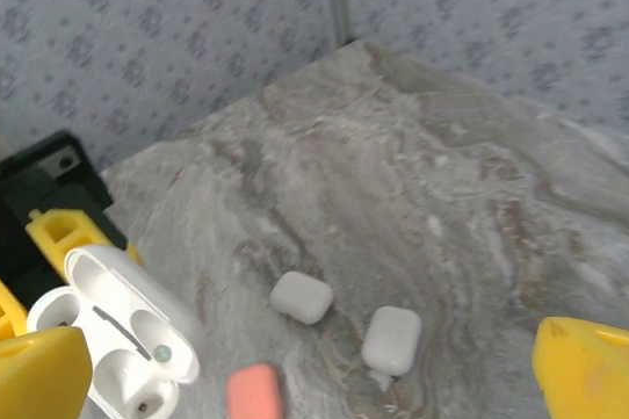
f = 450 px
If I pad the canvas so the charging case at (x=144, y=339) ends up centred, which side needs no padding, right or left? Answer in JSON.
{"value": "right"}
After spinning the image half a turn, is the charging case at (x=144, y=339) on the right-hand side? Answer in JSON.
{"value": "yes"}
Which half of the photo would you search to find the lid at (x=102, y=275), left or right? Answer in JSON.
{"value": "left"}
